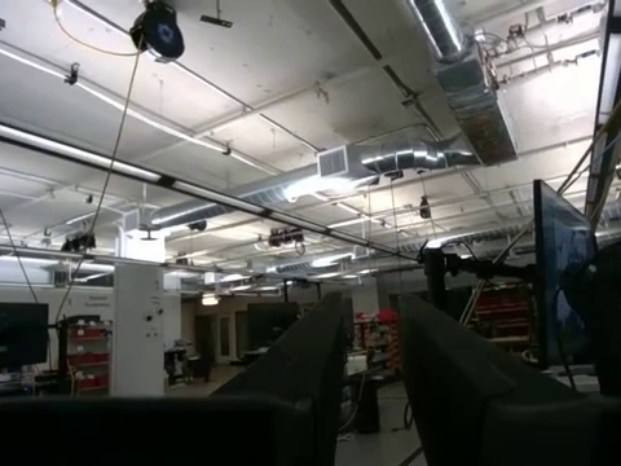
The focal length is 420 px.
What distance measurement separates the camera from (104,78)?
7.982 feet

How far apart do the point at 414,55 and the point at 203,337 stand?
334.2 centimetres

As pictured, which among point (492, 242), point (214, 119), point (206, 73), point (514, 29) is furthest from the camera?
point (492, 242)

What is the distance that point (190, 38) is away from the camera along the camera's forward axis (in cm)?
222.5

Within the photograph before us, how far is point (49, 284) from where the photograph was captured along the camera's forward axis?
14.350ft

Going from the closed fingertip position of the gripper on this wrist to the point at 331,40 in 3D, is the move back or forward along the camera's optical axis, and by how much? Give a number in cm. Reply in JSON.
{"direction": "forward", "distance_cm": 217.5}

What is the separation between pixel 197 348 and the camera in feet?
14.183

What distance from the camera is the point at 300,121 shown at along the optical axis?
297.0cm

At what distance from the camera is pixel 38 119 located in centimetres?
273.7

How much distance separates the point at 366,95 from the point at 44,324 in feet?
8.784

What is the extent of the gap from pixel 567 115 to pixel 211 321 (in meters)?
3.700

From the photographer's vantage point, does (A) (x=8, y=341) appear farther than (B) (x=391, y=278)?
No

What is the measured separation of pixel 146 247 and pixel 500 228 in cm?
379.2

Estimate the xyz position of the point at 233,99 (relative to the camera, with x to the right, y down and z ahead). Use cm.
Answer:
(-48.7, -85.4, 270.7)

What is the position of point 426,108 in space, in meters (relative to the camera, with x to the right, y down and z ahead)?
(0.809, -0.870, 2.885)

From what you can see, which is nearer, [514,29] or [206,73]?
[514,29]

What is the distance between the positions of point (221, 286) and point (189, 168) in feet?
5.502

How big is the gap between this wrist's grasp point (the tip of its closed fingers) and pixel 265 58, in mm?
2504

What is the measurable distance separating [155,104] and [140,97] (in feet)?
0.323

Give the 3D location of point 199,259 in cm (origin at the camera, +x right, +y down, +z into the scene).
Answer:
(-123.0, 29.8, 476.0)

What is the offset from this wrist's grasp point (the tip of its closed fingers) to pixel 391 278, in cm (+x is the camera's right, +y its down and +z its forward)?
(89.0, 49.3, 453.0)

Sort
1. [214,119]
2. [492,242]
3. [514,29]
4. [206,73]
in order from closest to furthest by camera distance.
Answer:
[514,29]
[206,73]
[214,119]
[492,242]

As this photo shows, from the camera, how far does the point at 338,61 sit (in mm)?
2435

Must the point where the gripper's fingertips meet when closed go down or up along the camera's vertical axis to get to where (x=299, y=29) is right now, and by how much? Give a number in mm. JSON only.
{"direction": "up", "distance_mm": 1086}

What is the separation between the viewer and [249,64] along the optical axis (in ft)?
7.920

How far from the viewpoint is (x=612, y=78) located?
1.876 meters

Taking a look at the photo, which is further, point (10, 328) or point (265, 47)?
point (10, 328)
